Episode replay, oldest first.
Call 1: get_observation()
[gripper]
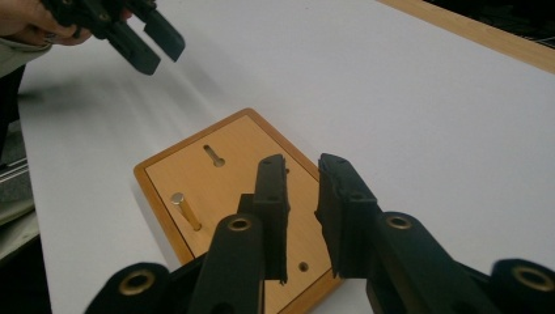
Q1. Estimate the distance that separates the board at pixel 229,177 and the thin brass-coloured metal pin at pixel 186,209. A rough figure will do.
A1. 5 cm

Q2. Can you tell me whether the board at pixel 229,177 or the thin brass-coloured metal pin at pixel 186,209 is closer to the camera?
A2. The thin brass-coloured metal pin

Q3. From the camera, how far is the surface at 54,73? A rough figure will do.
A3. 36 cm

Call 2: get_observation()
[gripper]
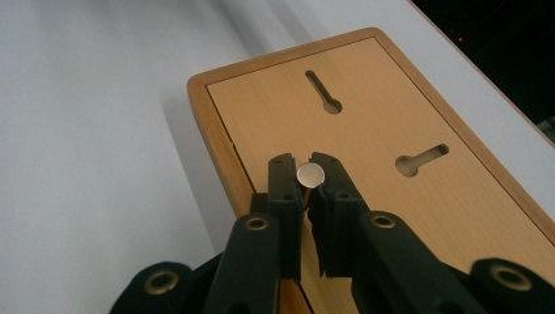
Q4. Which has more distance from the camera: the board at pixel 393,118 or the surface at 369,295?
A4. The board at pixel 393,118

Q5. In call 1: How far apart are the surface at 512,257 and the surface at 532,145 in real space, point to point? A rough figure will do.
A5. 12 cm

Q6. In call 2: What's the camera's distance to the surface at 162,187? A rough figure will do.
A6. 12 cm

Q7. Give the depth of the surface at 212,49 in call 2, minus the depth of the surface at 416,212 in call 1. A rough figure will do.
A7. -3 cm

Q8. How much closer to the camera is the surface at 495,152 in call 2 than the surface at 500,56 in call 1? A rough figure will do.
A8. 7 cm

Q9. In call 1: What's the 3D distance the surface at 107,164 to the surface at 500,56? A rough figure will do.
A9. 45 cm

